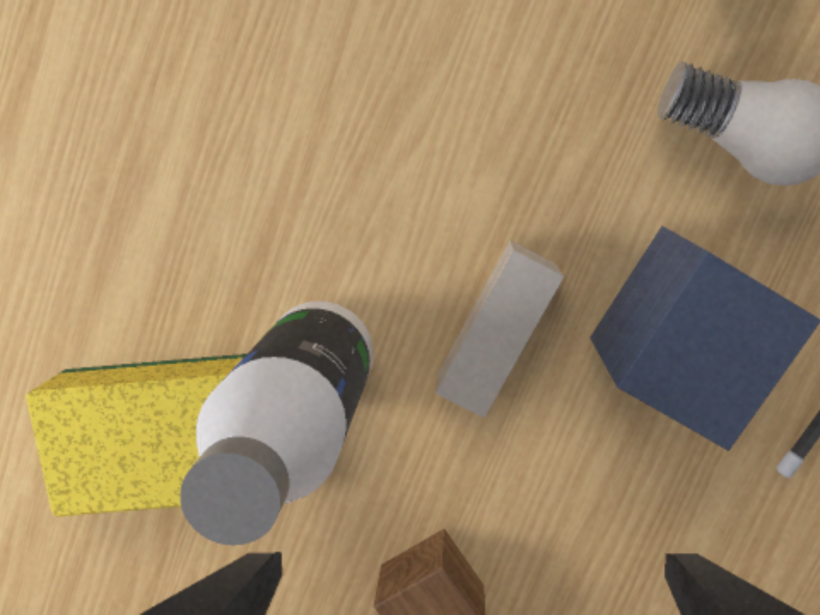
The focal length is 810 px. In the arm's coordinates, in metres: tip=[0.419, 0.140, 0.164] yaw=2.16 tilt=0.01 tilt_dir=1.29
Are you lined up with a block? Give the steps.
Block: at (497, 328)
Going straight down, the gripper lands at: (469, 281)
Gap right in the picture ≈ 0.012 m
Gap up in the picture ≈ -0.016 m
Picture right, in the arm's axes = (cos(yaw), sin(yaw)) = (cos(2.16), sin(2.16)) = (-0.556, 0.831)
Picture up, in the arm's axes = (-sin(yaw), cos(yaw)) = (-0.831, -0.556)
Move = gap right * picture right + gap up * picture up = 0.012 * (-0.556, 0.831) + (-0.016) * (-0.831, -0.556) = (0.007, 0.019) m
Target = tip + move = (0.419, 0.140) + (0.007, 0.019) = (0.426, 0.159) m
Distance to move = sqrt(0.007^2 + 0.019^2) = 0.02025 m
Lined up (within 0.02 m)? 0.02025 >= 0.02, so no
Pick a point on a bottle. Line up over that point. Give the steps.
Bottle: at (277, 422)
Going straight down, the gripper lands at: (469, 281)
Gap right in the picture ≈ -0.063 m
Gap up in the picture ≈ -0.020 m
Picture right, in the arm's axes = (cos(yaw), sin(yaw)) = (cos(2.16), sin(2.16)) = (-0.556, 0.831)
Picture up, in the arm's axes = (-sin(yaw), cos(yaw)) = (-0.831, -0.556)
Move = gap right * picture right + gap up * picture up = -0.063 * (-0.556, 0.831) + (-0.020) * (-0.831, -0.556) = (0.052, -0.041) m
Target = tip + move = (0.419, 0.140) + (0.052, -0.041) = (0.471, 0.099) m
Distance to move = sqrt(0.052^2 + (-0.041)^2) = 0.066 m
Lined up before the move (within 0.02 m)? 0.066 >= 0.02, so no
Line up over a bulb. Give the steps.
Bulb: at (759, 122)
Going straight down, the gripper lands at: (469, 281)
Gap right in the picture ≈ 0.118 m
Gap up in the picture ≈ 0.074 m
Picture right, in the arm's axes = (cos(yaw), sin(yaw)) = (cos(2.16), sin(2.16)) = (-0.556, 0.831)
Picture up, in the arm's axes = (-sin(yaw), cos(yaw)) = (-0.831, -0.556)
Move = gap right * picture right + gap up * picture up = 0.118 * (-0.556, 0.831) + 0.074 * (-0.831, -0.556) = (-0.127, 0.057) m
Target = tip + move = (0.419, 0.140) + (-0.127, 0.057) = (0.292, 0.197) m
Distance to move = sqrt((-0.127)^2 + 0.057^2) = 0.139 m
Lined up before the move (within 0.02 m)? 0.139 >= 0.02, so no
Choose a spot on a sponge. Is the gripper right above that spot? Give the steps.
Sponge: at (122, 433)
Going straight down, the gripper lands at: (469, 281)
Gap right in the picture ≈ -0.156 m
Gap up in the picture ≈ -0.063 m
Picture right, in the arm's axes = (cos(yaw), sin(yaw)) = (cos(2.16), sin(2.16)) = (-0.556, 0.831)
Picture up, in the arm's axes = (-sin(yaw), cos(yaw)) = (-0.831, -0.556)
Move = gap right * picture right + gap up * picture up = -0.156 * (-0.556, 0.831) + (-0.063) * (-0.831, -0.556) = (0.139, -0.095) m
Target = tip + move = (0.419, 0.140) + (0.139, -0.095) = (0.558, 0.045) m
Distance to move = sqrt(0.139^2 + (-0.095)^2) = 0.168 m
Lined up (within 0.02 m)? 0.168 >= 0.02, so no
